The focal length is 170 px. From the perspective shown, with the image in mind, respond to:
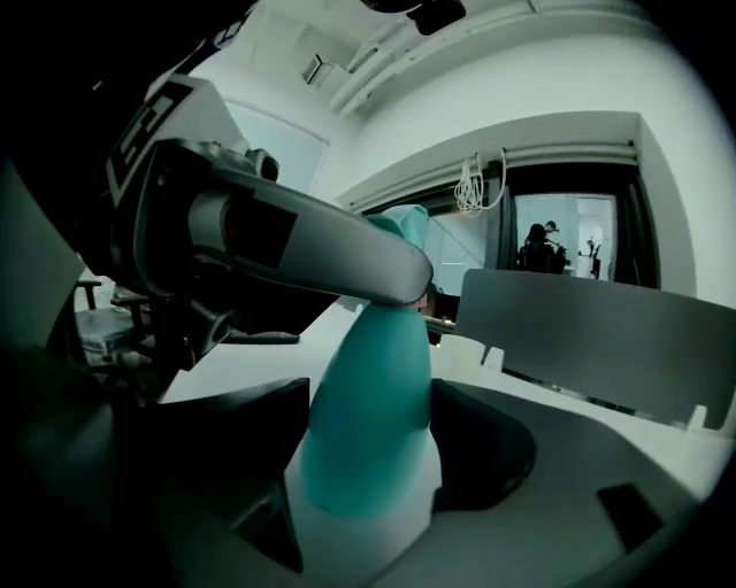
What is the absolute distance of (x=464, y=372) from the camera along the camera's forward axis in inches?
9.87

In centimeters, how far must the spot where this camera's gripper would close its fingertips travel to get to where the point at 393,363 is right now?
4.9

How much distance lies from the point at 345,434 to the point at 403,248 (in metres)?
0.081

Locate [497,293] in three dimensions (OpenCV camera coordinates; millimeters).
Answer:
(321, -6, 380)

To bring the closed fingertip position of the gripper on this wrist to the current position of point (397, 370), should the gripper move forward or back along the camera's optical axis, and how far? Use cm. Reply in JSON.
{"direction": "back", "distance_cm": 3.9}

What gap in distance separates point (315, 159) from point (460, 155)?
4.543ft

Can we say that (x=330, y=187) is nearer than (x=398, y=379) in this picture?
No

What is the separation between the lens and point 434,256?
129.0cm

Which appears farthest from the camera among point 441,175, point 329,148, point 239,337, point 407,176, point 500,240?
point 329,148

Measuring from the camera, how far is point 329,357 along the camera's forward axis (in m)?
0.306

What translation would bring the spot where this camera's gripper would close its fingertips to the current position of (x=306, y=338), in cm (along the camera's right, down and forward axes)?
(-14.0, 4.6, 27.8)

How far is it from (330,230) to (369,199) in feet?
5.386

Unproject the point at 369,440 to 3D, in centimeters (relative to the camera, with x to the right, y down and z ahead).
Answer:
(0.0, 6.4, 6.3)

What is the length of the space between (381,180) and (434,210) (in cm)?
49.7

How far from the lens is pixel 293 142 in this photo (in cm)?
128.2

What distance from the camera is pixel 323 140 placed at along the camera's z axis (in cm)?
142.2

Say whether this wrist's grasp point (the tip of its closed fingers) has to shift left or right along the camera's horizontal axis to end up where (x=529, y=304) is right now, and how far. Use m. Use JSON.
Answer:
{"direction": "right", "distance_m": 0.372}

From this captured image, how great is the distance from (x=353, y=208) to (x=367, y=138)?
29.58 inches

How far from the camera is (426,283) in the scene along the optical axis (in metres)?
0.071

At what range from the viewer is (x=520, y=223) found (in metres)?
0.823

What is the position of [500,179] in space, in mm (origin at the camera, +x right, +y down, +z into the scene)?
(702, -622, 696)

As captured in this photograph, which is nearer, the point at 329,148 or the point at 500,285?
the point at 500,285

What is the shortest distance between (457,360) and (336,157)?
6.799ft

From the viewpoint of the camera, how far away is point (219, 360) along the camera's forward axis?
0.192m

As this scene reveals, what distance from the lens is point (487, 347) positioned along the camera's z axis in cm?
38.6

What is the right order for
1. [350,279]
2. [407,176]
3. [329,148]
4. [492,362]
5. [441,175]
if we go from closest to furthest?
[350,279] < [492,362] < [441,175] < [407,176] < [329,148]
